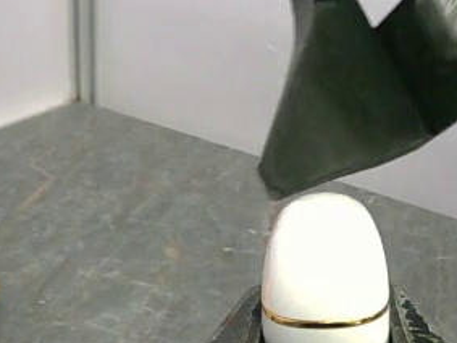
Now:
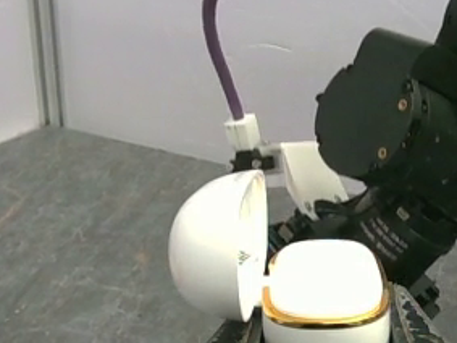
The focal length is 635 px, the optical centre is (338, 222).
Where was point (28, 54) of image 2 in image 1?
[63, 26]
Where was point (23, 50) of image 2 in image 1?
[59, 23]
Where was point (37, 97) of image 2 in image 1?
[70, 72]
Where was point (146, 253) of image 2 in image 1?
[176, 247]
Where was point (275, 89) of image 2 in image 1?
hidden
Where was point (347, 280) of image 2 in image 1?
moved
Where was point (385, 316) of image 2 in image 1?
moved
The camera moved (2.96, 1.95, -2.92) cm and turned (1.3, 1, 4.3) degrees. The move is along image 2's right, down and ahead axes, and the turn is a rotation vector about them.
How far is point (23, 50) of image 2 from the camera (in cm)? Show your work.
In image 1: (59, 23)
Lens distortion: small
With the camera's turn undone = (59, 23) rotated by (-1.3, -1, -4.3) degrees = (34, 59)
Disparity in x = 34 - 23 = 11 px
Pixels from centre = 34 - 338 = -304 px
Depth = (focal length * move right - pixels from centre * move ahead) / disparity = (635 * 2.96 - (-304) * (-2.92)) / 11 = (1879.6 - 887.68) / 11 = 991.92 / 11 = 90.2 cm
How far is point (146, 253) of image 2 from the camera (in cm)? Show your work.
In image 1: (176, 247)
Lens distortion: small
With the camera's turn undone = (176, 247) rotated by (-1.3, -1, -4.3) degrees = (167, 274)
Disparity in x = 167 - 146 = 21 px
Pixels from centre = 167 - 338 = -171 px
Depth = (focal length * move right - pixels from centre * move ahead) / disparity = (635 * 2.96 - (-171) * (-2.92)) / 21 = (1879.6 - 499.32) / 21 = 1380.28 / 21 = 65.7 cm
